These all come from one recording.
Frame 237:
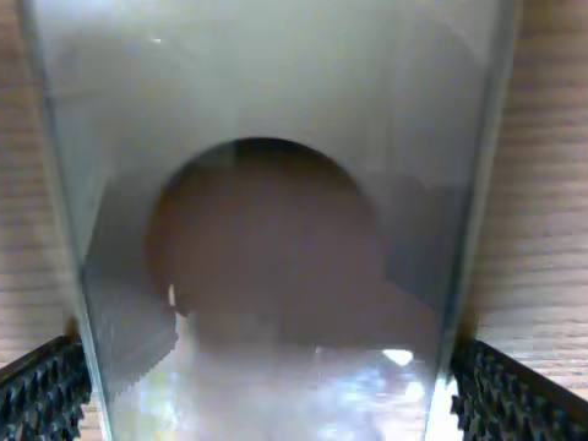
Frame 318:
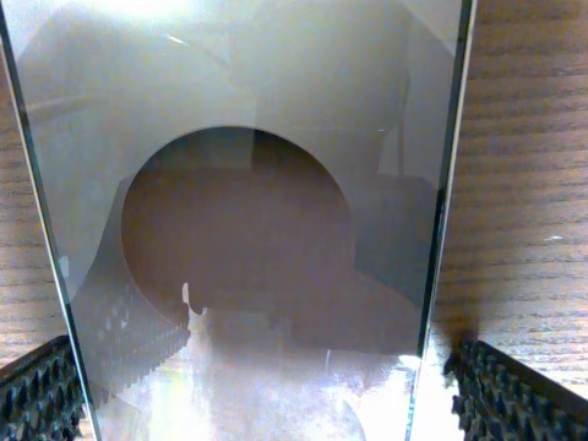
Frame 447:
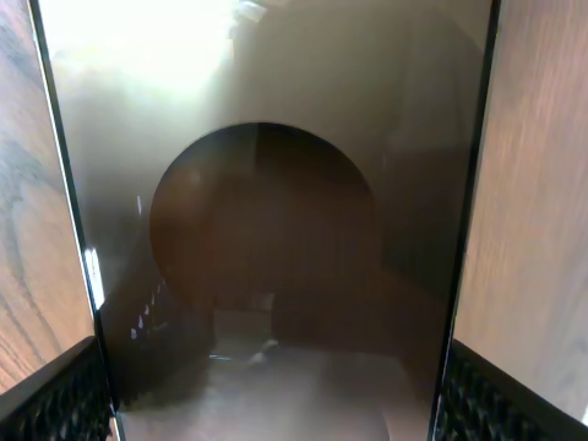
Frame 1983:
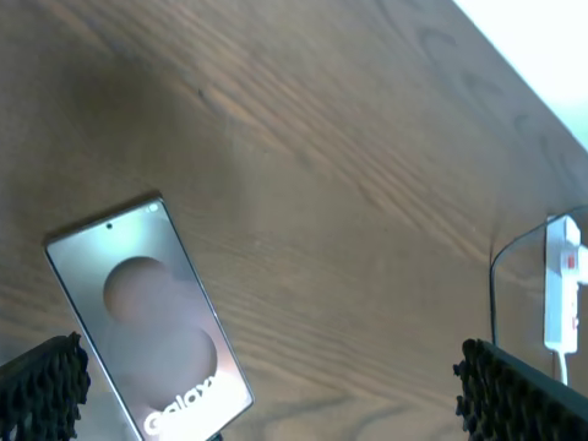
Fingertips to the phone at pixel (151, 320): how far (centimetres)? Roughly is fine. 19
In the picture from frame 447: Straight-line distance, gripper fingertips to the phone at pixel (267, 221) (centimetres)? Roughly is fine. 4
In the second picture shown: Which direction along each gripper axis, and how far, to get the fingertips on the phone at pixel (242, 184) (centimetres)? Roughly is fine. left by 1, up by 4, forward by 1
